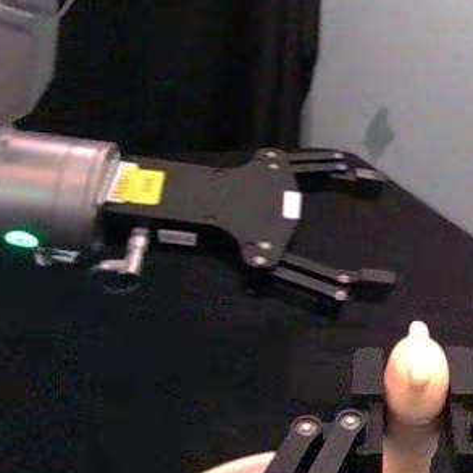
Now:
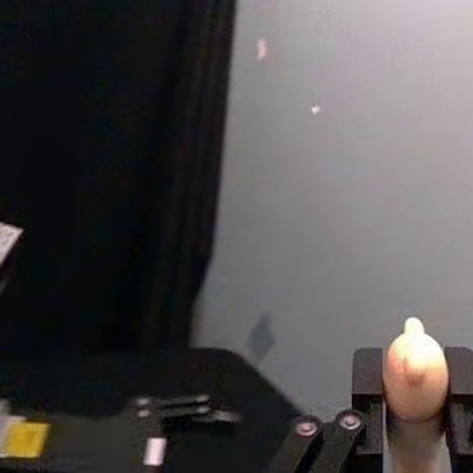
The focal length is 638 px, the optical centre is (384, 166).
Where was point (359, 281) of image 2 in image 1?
out of view
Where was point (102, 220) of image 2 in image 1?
[198, 18]
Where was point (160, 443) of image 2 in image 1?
[297, 197]
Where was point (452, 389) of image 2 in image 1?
on the gripper
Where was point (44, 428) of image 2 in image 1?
[161, 176]
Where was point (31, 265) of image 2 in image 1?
[132, 68]
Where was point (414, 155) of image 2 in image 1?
out of view
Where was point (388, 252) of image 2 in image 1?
out of view
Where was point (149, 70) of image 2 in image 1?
out of view
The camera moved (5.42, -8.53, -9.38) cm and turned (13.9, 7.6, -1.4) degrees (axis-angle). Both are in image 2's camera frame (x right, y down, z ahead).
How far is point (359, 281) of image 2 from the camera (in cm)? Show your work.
In image 1: out of view, so can't triangulate
Depth by eye ≈ 72.0 cm
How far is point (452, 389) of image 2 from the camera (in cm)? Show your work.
In image 1: it moves with the camera, so can't triangulate
Depth by eye ≈ 14.6 cm
